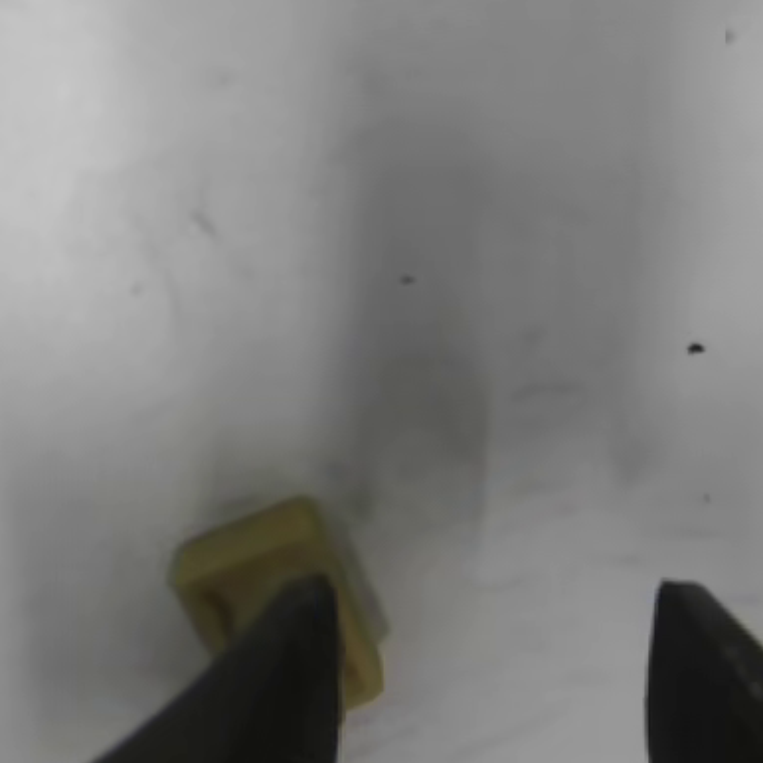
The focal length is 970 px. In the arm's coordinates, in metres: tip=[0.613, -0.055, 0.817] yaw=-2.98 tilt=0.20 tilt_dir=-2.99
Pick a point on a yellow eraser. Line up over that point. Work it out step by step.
Yellow eraser: pixel (232, 568)
Going straight down, the gripper lands at: (438, 509)
Error right in the image ~ -0.034 m
Error up in the image ~ -0.003 m
Image right, in the arm's axes = (cos(yaw), sin(yaw)) = (cos(-2.98), sin(-2.98)) = (-0.987, -0.161)
Image up, in the arm's axes = (-sin(yaw), cos(yaw)) = (0.161, -0.987)
Move = error right * image right + error up * image up = -0.034 * (-0.987, -0.161) + (-0.003) * (0.161, -0.987) = (0.033, 0.008) m
Target = tip + move = (0.613, -0.055) + (0.033, 0.008) = (0.646, -0.047) m
Distance to move = sqrt(0.033**2 + 0.008**2) = 0.034 m
Lined up to begin with (within 0.02 m)? 0.034 >= 0.02, so no
